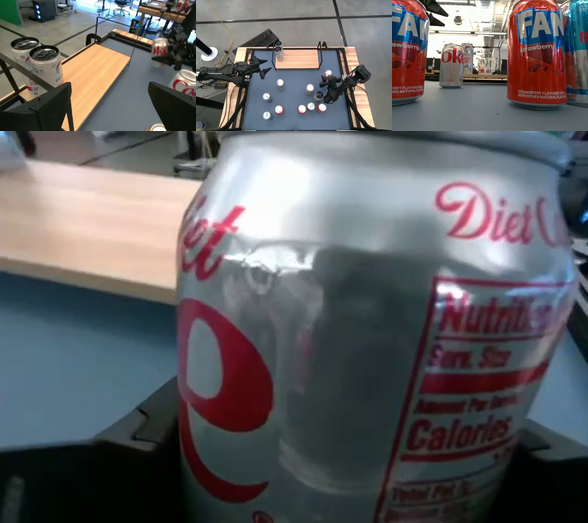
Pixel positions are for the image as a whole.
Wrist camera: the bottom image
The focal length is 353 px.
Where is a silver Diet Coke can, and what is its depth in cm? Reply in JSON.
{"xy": [374, 338], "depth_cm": 5.0}
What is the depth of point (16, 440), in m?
0.172
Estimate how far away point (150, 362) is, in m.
0.221
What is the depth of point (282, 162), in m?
0.055
